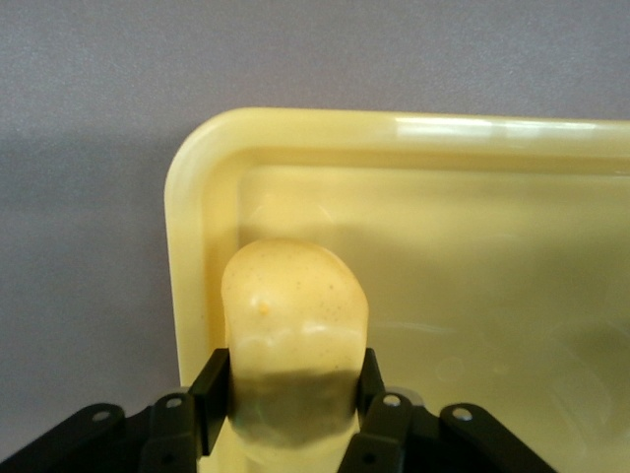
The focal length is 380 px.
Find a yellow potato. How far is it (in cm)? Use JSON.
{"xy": [293, 303], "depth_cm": 12.9}
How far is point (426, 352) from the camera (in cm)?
20.2
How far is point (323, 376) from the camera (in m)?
0.13
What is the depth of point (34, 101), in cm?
16.3
